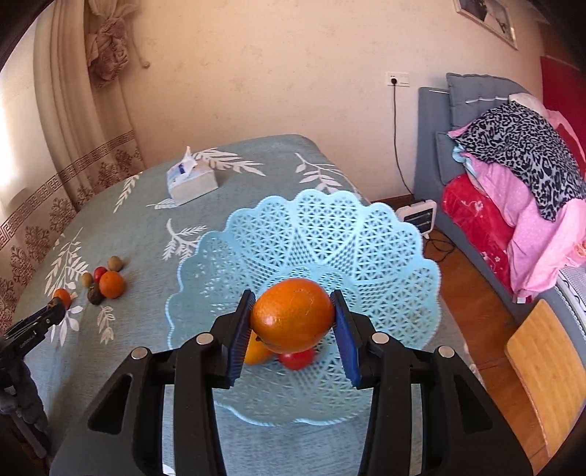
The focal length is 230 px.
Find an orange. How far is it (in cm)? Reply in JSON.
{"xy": [292, 316], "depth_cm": 9.5}
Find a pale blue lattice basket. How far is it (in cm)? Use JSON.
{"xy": [336, 242], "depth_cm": 23.2}
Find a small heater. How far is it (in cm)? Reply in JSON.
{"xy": [420, 214], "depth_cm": 114.2}
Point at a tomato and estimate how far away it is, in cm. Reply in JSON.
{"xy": [297, 361], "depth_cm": 14.8}
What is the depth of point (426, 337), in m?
0.11
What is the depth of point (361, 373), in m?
0.06
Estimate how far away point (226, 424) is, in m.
0.12
